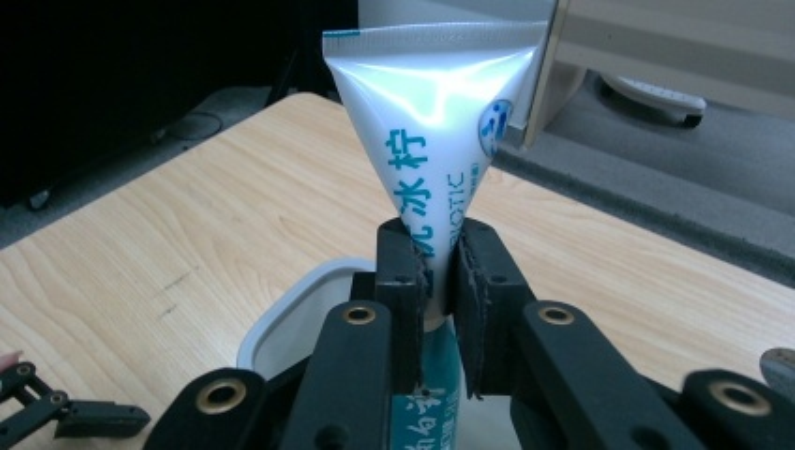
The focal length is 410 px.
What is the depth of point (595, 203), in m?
1.29
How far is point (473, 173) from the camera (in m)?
0.09
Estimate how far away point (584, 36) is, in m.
1.19
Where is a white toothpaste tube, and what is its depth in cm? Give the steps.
Pixel: (432, 79)
Edges: (434, 26), (446, 273)
Size in the image = √((446 − 434)² + (273 − 26)²) = 247 px
Real size ≈ 5.2 cm
Distance = focal length × real size / size in the image = 410 × 5.2 / 247 = 8.6 cm
